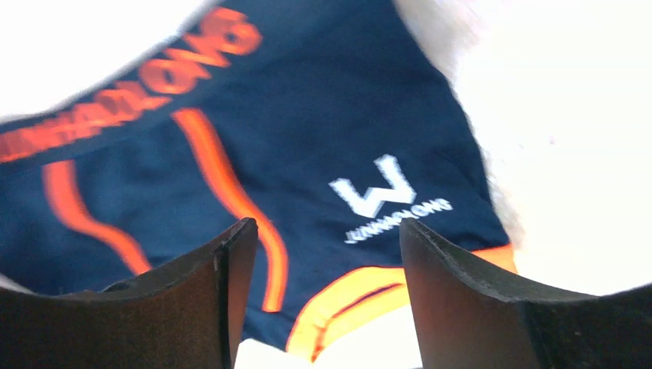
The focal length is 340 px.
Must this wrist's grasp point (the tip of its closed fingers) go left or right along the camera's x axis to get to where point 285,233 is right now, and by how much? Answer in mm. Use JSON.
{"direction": "left", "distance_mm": 26}

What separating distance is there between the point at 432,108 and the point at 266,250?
5.10 inches

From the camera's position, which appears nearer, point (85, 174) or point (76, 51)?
point (76, 51)

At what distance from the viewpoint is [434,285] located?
3.96 inches

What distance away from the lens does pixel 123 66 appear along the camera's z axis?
165 mm

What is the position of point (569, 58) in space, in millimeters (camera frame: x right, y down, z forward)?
(92, -51, 128)

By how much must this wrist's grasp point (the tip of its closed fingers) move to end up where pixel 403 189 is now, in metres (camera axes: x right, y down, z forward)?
(0.038, -0.015, 0.021)

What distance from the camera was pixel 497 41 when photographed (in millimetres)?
129

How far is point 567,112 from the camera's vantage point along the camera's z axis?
138 millimetres

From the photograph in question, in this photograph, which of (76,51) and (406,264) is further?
(76,51)

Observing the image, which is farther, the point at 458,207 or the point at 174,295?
the point at 458,207

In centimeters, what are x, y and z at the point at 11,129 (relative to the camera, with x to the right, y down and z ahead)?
(-19.0, -3.6, 19.6)

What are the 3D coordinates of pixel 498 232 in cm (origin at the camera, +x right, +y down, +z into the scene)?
(8.6, 2.2, 17.2)

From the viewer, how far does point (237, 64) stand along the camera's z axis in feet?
0.501

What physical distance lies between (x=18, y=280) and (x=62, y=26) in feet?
0.576

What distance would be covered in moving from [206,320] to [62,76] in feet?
0.552

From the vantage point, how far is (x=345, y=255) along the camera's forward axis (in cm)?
19.8

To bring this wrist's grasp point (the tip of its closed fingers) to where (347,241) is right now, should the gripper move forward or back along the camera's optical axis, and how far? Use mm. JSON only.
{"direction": "forward", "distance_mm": 43}

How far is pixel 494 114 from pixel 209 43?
5.15 inches

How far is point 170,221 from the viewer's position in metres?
0.202

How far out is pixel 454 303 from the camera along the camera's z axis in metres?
0.085

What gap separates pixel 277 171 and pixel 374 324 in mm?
129

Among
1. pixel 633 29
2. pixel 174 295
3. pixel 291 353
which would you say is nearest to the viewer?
pixel 174 295

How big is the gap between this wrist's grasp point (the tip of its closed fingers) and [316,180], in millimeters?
35

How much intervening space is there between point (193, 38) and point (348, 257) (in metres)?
0.139

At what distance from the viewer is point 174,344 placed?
0.071 metres

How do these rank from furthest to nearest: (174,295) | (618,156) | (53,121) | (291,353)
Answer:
(291,353) → (53,121) → (618,156) → (174,295)
